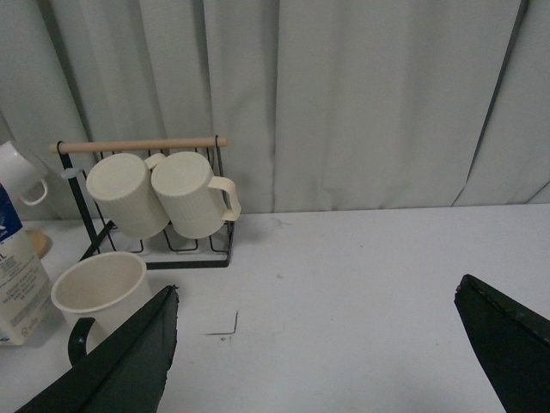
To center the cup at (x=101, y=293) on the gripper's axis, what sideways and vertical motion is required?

21.5 centimetres left / 21.7 centimetres down

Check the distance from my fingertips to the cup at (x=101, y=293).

approximately 37.8 centimetres

